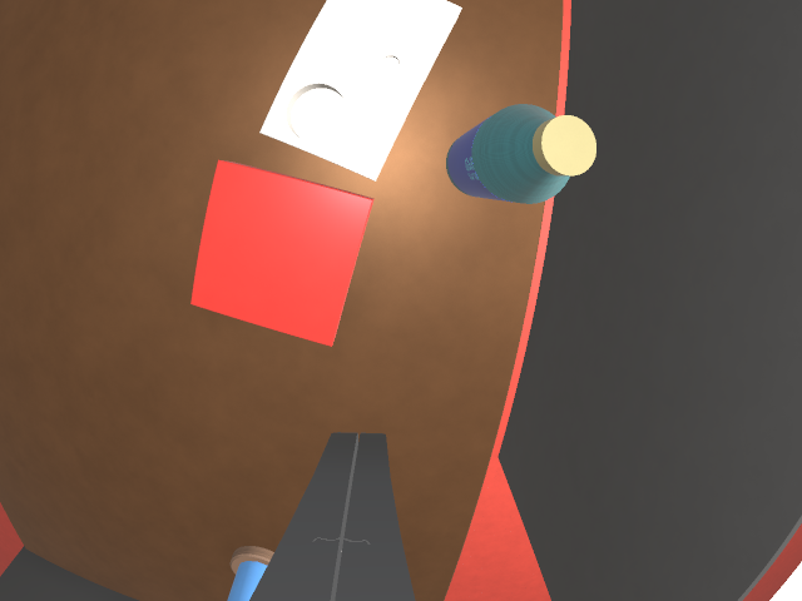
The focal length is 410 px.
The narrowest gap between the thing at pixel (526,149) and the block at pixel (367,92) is 4.9 cm.
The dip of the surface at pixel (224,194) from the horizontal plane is 0 degrees.
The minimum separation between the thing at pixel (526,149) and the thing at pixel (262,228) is 7.3 cm.
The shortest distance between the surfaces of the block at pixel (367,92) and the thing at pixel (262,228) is 1.6 cm.
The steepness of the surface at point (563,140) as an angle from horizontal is 0 degrees.
